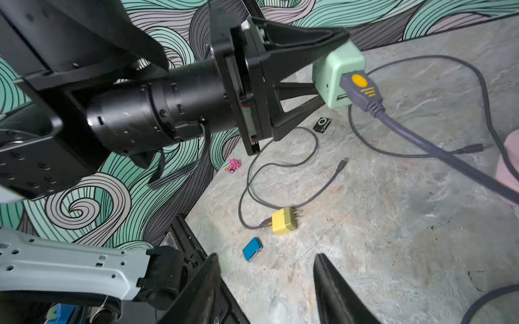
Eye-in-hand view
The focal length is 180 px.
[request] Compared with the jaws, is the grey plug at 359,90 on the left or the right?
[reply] Right.
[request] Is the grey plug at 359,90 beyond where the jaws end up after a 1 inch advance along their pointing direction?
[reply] Yes.
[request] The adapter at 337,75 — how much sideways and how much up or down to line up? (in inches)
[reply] 2.1 inches right and 3.2 inches up.
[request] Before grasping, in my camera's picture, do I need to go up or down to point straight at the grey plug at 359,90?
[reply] Up.
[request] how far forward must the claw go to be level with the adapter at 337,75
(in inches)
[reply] 3.3 inches.
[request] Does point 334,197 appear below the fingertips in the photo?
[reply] No.
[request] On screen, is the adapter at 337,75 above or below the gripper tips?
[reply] Above.
